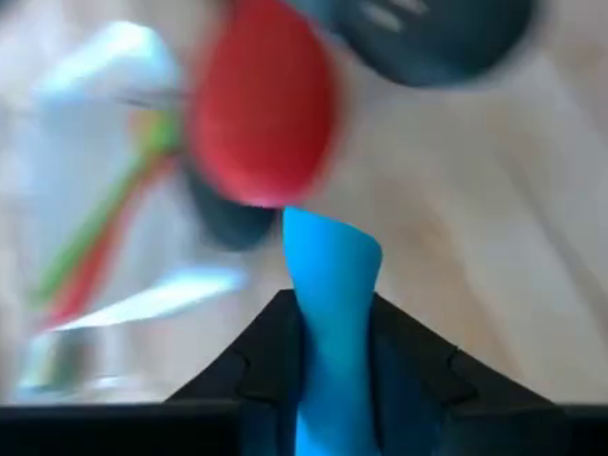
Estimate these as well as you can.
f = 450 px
depth at the spot at column 357, row 368 = 8.7 centimeters.
more remote of the spot at column 174, row 344 and the spot at column 316, row 143 = The spot at column 174, row 344.
camera-to-spot at column 92, row 157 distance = 39.5 centimeters.
the spot at column 513, row 87-the spot at column 278, row 147 closer to camera = The spot at column 278, row 147.
the spot at column 196, row 262 depth from viewpoint = 33.4 centimeters.
